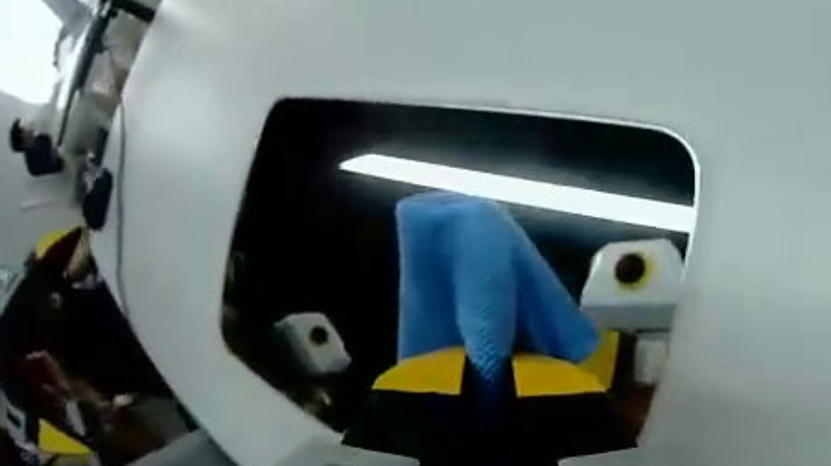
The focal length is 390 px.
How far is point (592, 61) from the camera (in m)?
0.148
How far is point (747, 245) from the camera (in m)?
0.109
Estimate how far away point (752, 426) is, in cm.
9.0
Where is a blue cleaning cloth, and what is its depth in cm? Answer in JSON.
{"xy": [479, 291], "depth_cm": 10.9}
